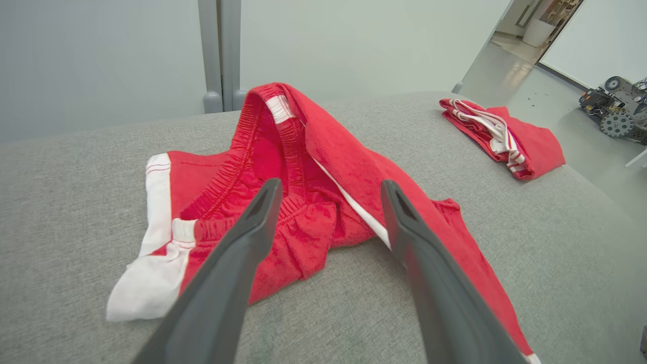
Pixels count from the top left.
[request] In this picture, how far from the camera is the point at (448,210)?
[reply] 9.9 inches.
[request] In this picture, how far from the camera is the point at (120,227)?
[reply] 7.0 inches.
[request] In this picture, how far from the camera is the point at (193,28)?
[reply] 18.2 inches.
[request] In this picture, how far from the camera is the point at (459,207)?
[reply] 10.0 inches.
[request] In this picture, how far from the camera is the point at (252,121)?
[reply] 8.6 inches.
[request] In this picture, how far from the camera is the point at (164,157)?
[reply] 8.6 inches.
